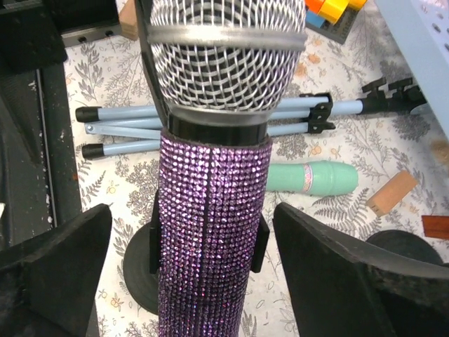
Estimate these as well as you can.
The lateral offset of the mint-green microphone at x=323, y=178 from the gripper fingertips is 158 millimetres right.
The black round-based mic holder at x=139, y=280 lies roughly 212 millimetres from the fingertips.
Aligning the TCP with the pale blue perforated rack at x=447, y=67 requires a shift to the right.
